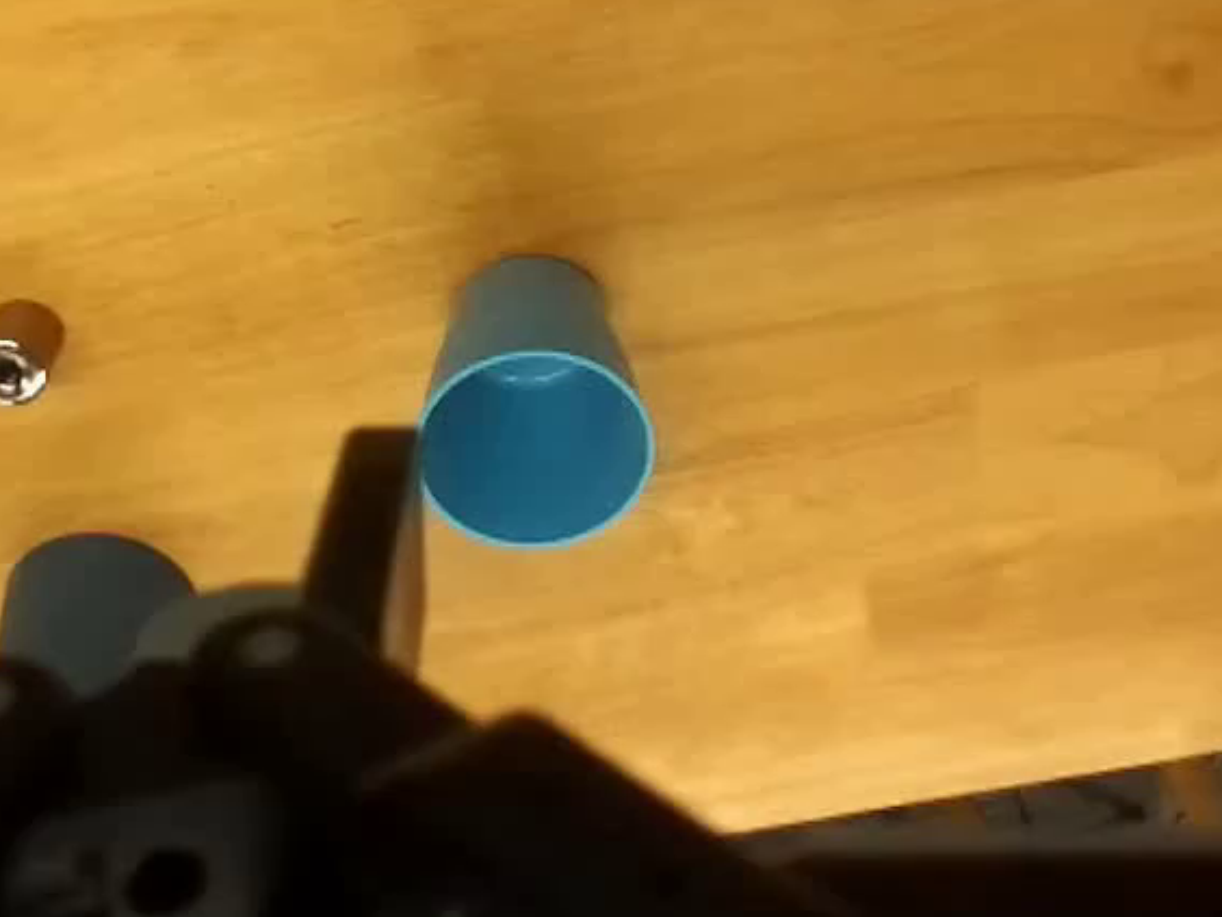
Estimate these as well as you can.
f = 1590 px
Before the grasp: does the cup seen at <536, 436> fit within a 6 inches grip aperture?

Yes

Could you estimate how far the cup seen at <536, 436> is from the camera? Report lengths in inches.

It's roughly 22.0 inches from the lens.

